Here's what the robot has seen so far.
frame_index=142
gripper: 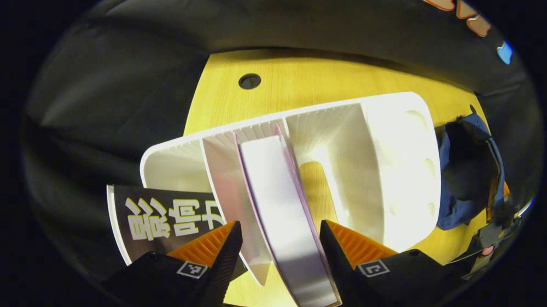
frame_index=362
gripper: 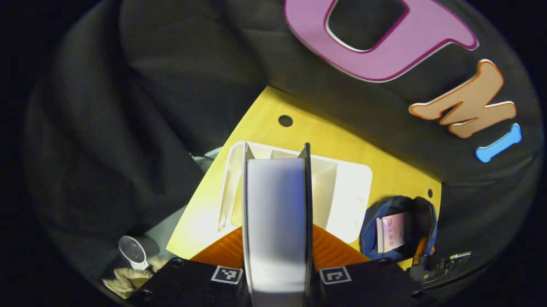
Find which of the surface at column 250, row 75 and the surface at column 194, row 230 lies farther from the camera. The surface at column 250, row 75
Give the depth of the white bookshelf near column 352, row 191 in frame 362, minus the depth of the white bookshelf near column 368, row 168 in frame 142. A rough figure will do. 8 inches
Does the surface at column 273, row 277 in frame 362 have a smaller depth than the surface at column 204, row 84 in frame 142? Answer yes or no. Yes
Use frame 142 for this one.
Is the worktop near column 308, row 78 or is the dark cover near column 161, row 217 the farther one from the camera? The worktop
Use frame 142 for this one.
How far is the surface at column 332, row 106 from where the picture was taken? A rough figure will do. Around 6 inches
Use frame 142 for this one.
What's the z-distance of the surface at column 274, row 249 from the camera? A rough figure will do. Around 5 inches
